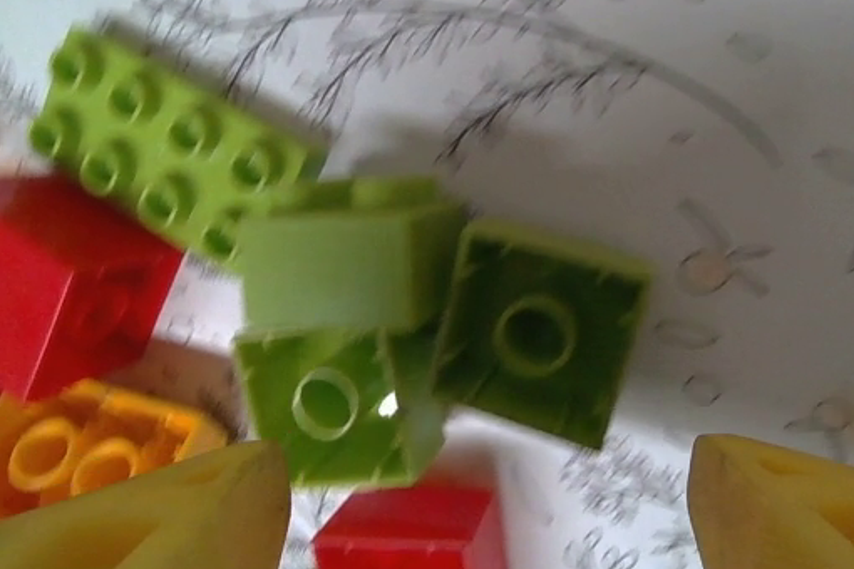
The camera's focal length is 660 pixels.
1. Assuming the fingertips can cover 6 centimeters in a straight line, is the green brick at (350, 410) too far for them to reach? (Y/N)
N
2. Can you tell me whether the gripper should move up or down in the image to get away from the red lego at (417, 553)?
up
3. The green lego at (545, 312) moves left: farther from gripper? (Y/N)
N
